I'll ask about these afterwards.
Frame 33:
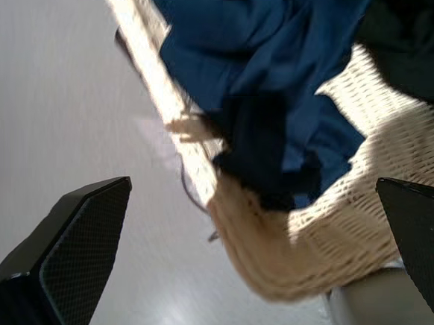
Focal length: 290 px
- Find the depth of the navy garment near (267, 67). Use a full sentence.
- Seen from the camera, the navy garment near (267, 67) lies at a depth of 23.8 cm.
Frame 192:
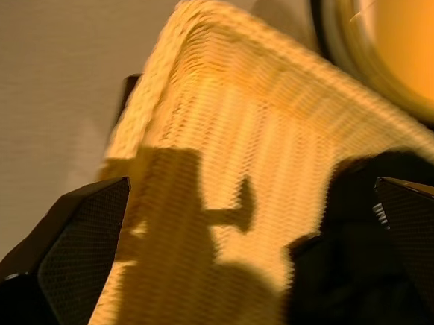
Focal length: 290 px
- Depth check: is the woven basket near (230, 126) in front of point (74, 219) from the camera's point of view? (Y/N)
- N.
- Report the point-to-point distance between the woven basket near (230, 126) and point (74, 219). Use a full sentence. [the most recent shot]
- Measured point to point, the woven basket near (230, 126) and point (74, 219) are 20.8 cm apart.
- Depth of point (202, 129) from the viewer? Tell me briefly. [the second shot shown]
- The distance between the lens and point (202, 129) is 26.4 cm.
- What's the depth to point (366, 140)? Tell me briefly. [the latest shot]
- The photo places point (366, 140) at a depth of 27.4 cm.
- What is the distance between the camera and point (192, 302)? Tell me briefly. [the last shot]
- The camera is separated from point (192, 302) by 24.2 cm.
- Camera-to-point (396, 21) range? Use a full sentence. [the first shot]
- The distance between the camera and point (396, 21) comes out to 25.0 cm.
